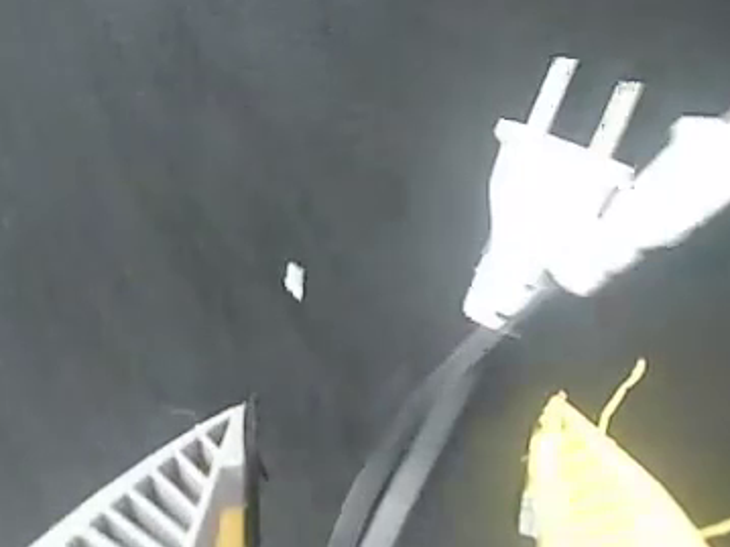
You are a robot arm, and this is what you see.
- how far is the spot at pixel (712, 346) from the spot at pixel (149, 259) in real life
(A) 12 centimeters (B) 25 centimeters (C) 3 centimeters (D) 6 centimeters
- A
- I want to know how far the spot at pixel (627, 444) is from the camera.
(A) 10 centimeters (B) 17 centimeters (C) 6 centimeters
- B
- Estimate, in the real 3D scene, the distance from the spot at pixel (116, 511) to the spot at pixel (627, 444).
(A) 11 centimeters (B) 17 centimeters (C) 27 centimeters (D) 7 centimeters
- A
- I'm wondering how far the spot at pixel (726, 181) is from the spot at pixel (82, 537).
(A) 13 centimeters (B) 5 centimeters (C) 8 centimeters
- A
